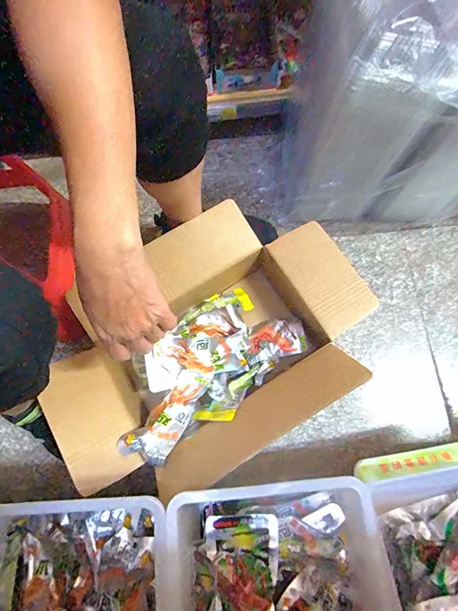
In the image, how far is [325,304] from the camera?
0.569 meters

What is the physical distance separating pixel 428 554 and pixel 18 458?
2.274 ft

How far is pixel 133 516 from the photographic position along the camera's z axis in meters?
0.466

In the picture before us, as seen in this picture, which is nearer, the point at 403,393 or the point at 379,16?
the point at 379,16

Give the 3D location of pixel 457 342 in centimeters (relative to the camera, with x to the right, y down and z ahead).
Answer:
(46.5, 7.6, 67.3)

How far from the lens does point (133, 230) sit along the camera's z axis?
0.267 m

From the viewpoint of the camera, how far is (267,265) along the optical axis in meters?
0.608

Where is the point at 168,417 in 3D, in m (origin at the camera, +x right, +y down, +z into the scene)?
(-0.096, 0.178, 0.527)

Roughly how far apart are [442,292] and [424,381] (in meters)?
0.195

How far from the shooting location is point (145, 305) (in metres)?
0.303

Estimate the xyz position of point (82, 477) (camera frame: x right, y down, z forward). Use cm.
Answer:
(-20.6, 24.0, 46.5)

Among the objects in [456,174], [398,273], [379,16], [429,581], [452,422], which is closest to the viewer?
[379,16]

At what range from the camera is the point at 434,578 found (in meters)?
0.427

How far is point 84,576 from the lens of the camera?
45.9 cm

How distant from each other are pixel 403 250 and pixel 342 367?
0.378m

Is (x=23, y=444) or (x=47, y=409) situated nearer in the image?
(x=47, y=409)

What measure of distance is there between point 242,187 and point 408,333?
0.480 m

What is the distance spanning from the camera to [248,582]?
37.7 centimetres

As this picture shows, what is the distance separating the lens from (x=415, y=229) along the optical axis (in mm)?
727

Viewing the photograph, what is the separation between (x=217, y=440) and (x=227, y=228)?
0.357 m

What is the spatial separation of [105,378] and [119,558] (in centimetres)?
24.7

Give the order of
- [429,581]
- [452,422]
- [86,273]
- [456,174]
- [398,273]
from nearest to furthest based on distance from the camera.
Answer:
[86,273]
[429,581]
[456,174]
[452,422]
[398,273]

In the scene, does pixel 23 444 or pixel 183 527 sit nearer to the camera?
pixel 183 527
